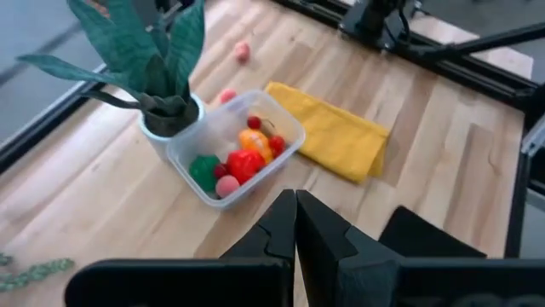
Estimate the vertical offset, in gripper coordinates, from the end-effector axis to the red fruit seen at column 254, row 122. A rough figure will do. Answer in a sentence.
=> The up/down offset of the red fruit seen at column 254, row 122 from the tool axis, in the end effector's frame, is 49 mm down.
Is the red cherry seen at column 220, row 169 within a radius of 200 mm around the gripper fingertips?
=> No
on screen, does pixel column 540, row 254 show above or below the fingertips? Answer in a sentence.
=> In the picture, pixel column 540, row 254 is below the fingertips.
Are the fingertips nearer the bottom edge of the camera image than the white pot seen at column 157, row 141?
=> Yes.
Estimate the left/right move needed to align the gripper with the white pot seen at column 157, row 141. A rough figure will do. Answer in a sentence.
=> To line the gripper up with the white pot seen at column 157, row 141, it needs to move 174 mm left.
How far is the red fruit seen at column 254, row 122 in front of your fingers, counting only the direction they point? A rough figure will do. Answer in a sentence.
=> Along the gripper's pointing direction, the red fruit seen at column 254, row 122 lies ahead of the fingertips by 355 mm.
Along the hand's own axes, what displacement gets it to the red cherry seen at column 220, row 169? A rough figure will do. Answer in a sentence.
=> Using the gripper's own axes, the move from the fingertips to the red cherry seen at column 220, row 169 is 91 mm left, 102 mm down and 279 mm forward.
